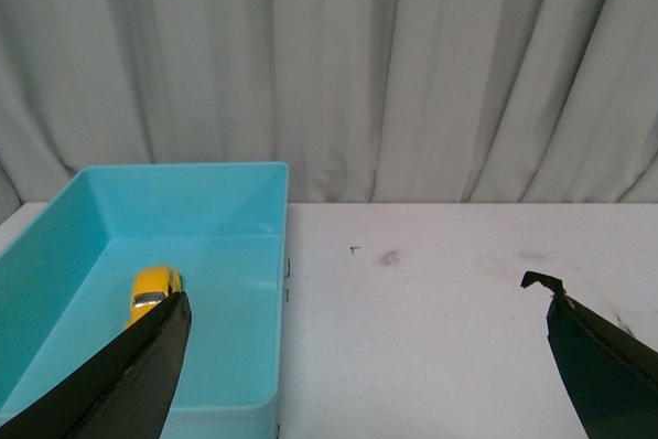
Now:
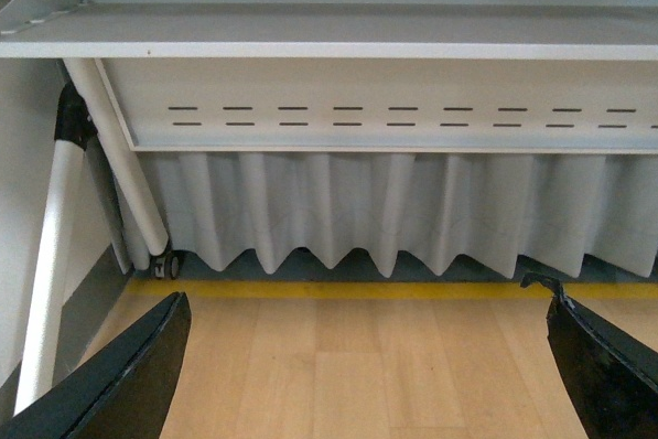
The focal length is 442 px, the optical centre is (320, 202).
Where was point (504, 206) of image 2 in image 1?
hidden
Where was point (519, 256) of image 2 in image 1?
hidden
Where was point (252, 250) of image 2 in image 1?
hidden
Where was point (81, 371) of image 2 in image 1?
on the gripper
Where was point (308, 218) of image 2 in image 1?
hidden
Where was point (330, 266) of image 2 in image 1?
hidden
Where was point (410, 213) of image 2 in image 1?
hidden
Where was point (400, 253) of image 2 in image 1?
hidden
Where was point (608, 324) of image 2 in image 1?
on the gripper
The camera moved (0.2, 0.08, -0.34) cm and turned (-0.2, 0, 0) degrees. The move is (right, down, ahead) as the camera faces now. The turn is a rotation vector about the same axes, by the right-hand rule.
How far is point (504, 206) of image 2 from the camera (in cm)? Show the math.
Match in image 1: hidden, so can't triangulate
Depth ≈ 86.6 cm
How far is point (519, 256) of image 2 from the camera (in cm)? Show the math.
Match in image 1: hidden, so can't triangulate
Depth ≈ 97.5 cm
